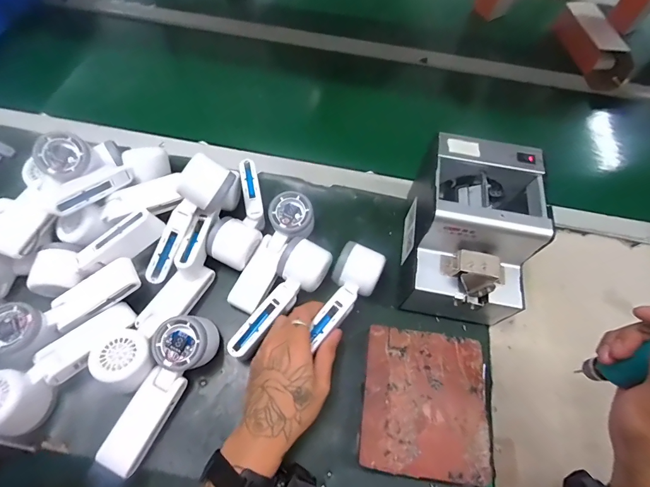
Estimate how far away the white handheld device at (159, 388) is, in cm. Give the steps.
Opposite edges: (204, 317), (102, 465)
True span: about 19.4 cm
Span in the image = sqrt((204 - 102)^2 + (465 - 317)^2) = 180 px
Focal length: about 350 px
Distance from the camera = focal length * true span / span in the image = 350 * 19.4 / 180 = 37.7 cm
